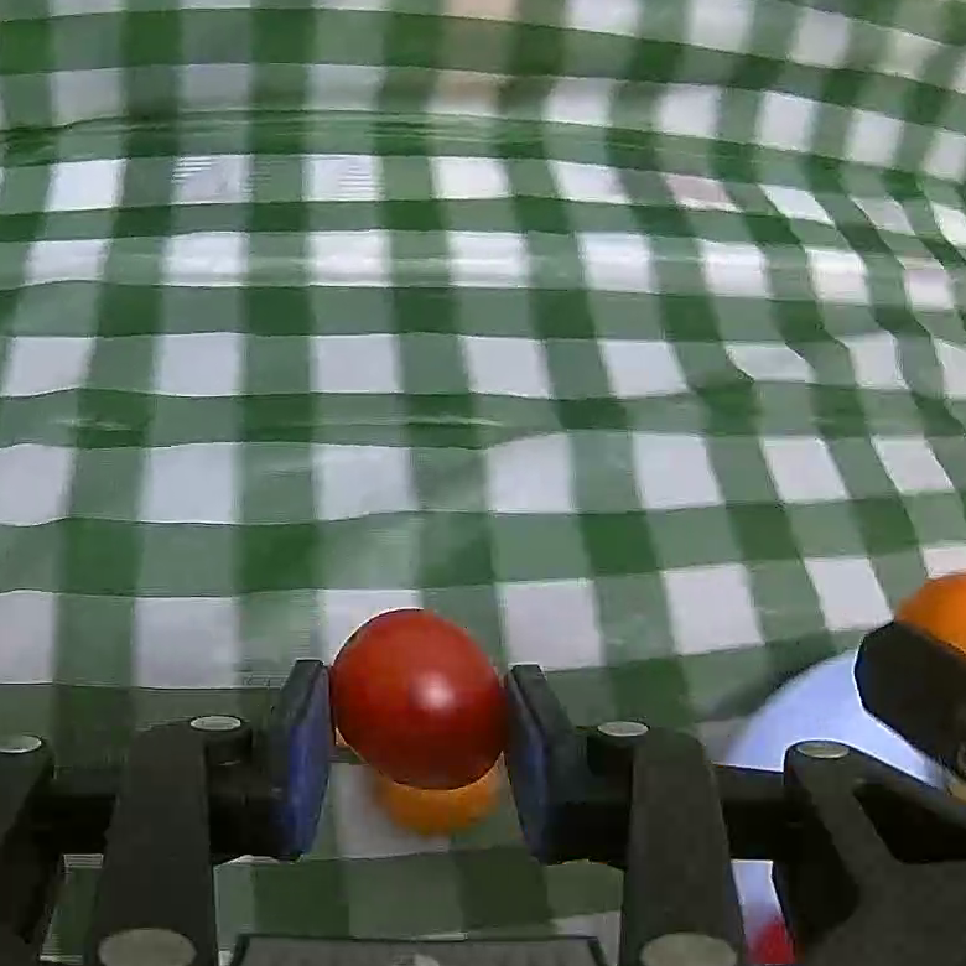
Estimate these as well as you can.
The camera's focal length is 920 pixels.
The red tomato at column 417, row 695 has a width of 31 millimeters.
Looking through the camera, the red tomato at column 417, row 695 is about 137 millimeters away.
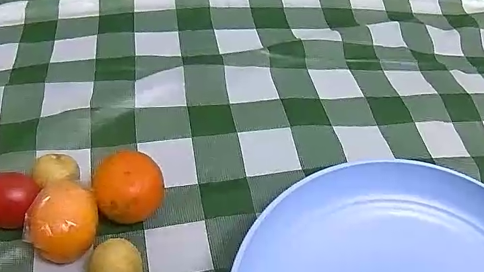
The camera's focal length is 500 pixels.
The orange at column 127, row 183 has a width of 37 millimeters.
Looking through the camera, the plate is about 259 millimeters away.
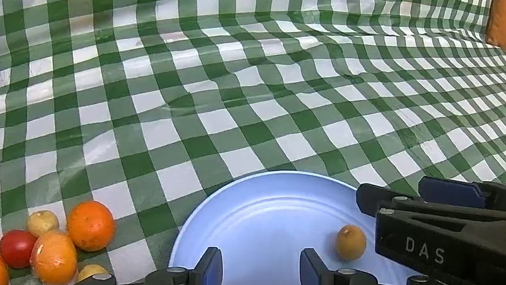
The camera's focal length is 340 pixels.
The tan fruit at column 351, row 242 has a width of 25 millimeters.
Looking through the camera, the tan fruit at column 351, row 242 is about 257 millimeters away.
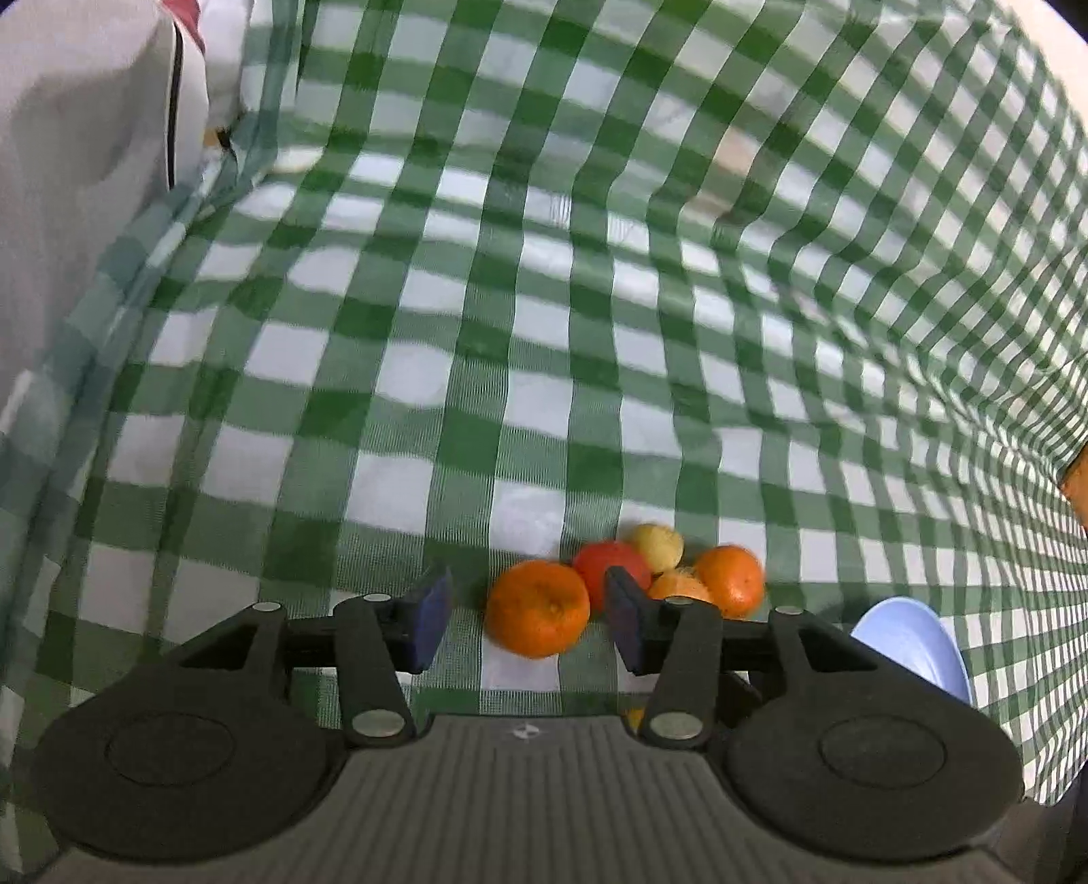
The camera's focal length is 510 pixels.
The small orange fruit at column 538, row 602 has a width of 38 millimeters.
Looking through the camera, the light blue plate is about 245 millimeters away.
